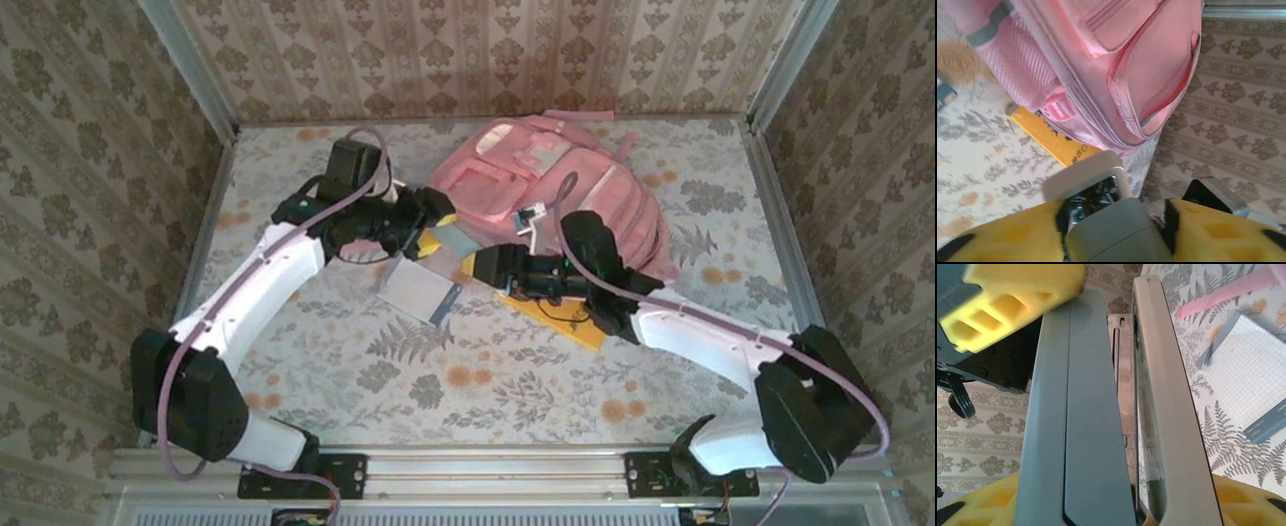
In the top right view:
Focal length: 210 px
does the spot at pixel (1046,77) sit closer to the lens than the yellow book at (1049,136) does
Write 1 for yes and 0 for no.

1

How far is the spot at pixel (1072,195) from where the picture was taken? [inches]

It's 3.9 in away.

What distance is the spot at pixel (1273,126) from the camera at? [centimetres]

Looks like 61.1 cm.

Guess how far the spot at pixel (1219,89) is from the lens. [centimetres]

It's 69.5 cm away.

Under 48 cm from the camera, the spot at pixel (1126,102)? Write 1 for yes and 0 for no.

1

